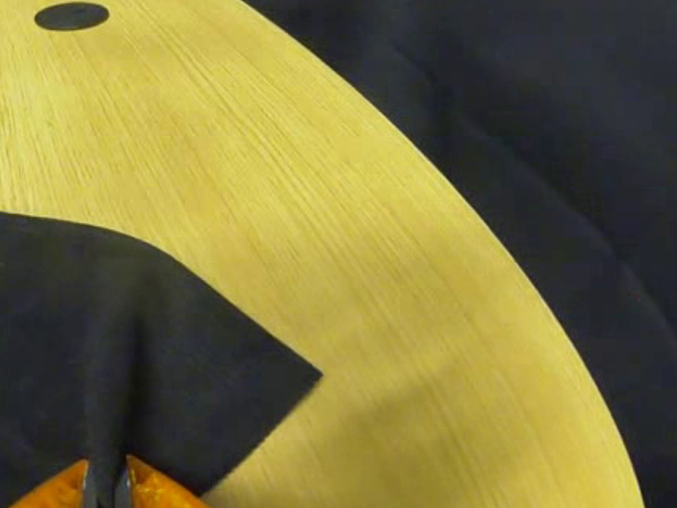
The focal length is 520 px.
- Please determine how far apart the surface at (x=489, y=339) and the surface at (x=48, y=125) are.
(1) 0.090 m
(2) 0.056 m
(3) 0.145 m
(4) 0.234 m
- (4) 0.234 m
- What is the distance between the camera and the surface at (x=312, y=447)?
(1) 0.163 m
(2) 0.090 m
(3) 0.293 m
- (1) 0.163 m
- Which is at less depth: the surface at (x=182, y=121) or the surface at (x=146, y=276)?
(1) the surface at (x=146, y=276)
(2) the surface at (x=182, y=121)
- (1) the surface at (x=146, y=276)
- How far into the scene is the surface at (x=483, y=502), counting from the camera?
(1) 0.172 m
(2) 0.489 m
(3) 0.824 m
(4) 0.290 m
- (1) 0.172 m
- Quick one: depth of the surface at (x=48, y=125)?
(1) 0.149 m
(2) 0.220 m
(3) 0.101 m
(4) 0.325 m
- (2) 0.220 m
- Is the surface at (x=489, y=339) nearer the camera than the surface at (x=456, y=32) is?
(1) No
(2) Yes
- (2) Yes
